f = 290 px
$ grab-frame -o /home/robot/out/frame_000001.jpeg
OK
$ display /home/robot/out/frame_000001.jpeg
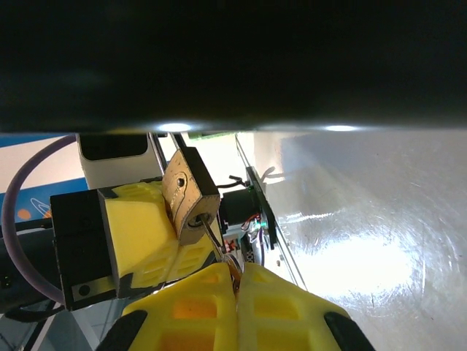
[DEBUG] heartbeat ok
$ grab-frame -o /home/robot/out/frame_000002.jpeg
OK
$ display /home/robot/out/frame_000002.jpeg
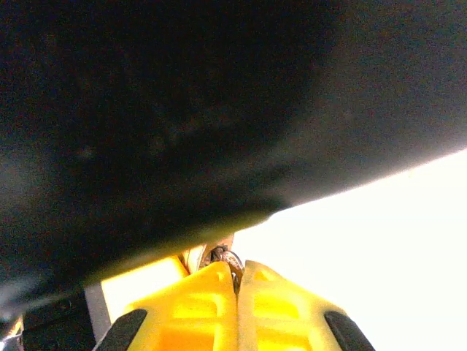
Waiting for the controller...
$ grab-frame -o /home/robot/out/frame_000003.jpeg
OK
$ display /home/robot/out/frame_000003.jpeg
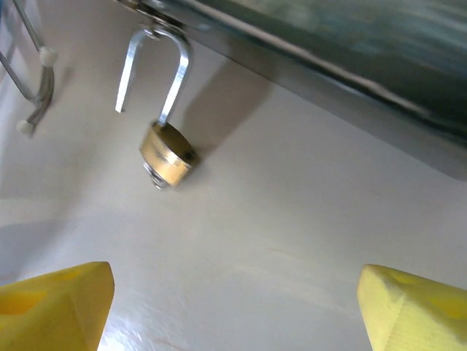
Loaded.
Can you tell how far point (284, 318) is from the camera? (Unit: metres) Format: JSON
{"value_m": 0.14}
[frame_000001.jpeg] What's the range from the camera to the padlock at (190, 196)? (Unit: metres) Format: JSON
{"value_m": 0.10}
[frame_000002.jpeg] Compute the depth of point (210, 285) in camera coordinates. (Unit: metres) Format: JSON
{"value_m": 0.08}
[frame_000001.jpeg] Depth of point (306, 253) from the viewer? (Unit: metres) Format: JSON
{"value_m": 0.27}
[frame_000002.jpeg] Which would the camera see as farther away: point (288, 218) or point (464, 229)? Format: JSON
{"value": "point (288, 218)"}
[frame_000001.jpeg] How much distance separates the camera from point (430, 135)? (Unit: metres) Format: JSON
{"value_m": 0.09}
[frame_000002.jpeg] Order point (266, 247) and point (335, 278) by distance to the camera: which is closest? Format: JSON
{"value": "point (335, 278)"}
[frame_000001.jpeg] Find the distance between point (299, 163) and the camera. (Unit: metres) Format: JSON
{"value_m": 0.24}
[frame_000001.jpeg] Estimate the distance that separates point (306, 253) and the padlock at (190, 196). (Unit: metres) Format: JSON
{"value_m": 0.19}
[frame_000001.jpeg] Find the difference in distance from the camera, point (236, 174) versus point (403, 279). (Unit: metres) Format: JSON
{"value_m": 0.74}
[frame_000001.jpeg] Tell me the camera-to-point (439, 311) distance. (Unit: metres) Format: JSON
{"value_m": 0.10}
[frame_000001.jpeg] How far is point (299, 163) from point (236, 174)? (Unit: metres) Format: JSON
{"value_m": 0.62}
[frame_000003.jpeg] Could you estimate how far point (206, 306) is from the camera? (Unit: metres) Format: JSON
{"value_m": 0.16}
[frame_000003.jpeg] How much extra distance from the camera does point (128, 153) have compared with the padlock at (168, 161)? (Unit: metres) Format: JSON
{"value_m": 0.04}
